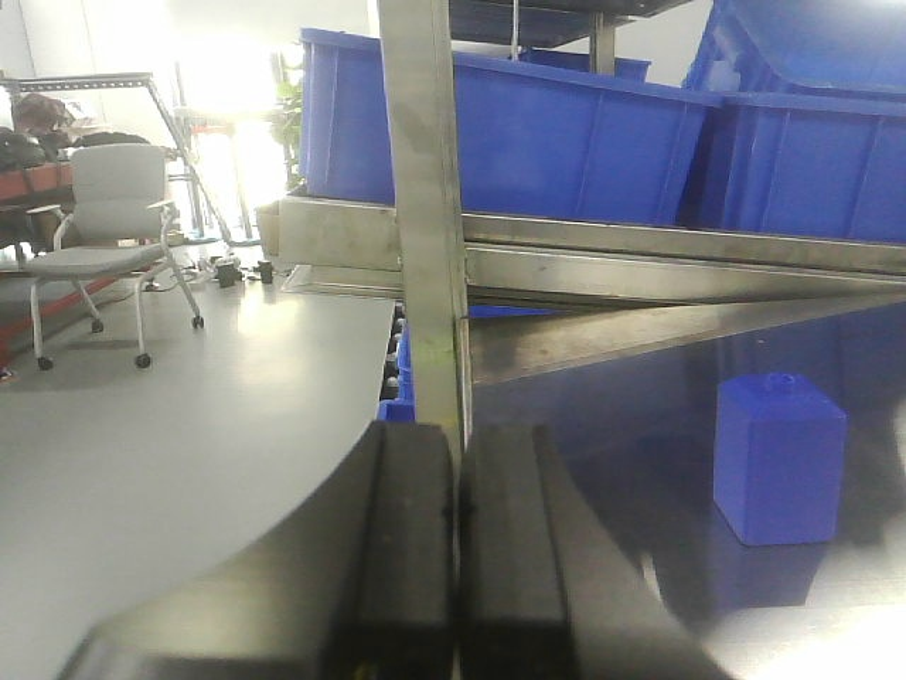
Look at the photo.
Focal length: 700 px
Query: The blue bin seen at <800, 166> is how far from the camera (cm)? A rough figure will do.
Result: Roughly 75 cm.
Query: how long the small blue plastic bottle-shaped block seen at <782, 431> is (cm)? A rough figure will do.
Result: Roughly 8 cm.
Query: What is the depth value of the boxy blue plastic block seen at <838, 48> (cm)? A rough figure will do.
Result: Roughly 102 cm.
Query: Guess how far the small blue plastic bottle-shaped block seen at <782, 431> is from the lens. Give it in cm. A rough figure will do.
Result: Roughly 32 cm.
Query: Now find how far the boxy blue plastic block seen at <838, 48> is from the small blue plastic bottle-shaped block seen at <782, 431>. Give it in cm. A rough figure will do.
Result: Roughly 93 cm.
